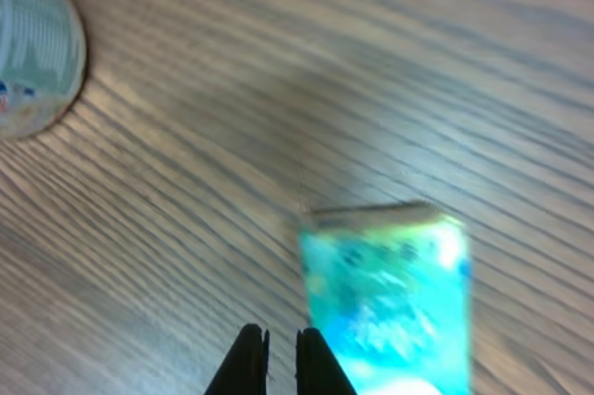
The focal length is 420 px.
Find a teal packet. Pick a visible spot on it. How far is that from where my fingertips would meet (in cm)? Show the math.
Where the fingertips would meet: pixel (292, 347), depth ≈ 9.5 cm
Teal packet: pixel (384, 253), depth ≈ 12.7 cm
Ahead = object depth − fingertip depth = 12.7 − 9.5 = 3.2 cm
Right of the fingertips ≈ 2.8 cm
Down from the fingertips ≈ -1.7 cm
Distance = √(ahead² + right² + down²) = √(3.2² + 2.8² + (-1.7)²) = 4.6 cm
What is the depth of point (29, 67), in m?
0.126
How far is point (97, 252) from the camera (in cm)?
16.4
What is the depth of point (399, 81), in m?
0.153
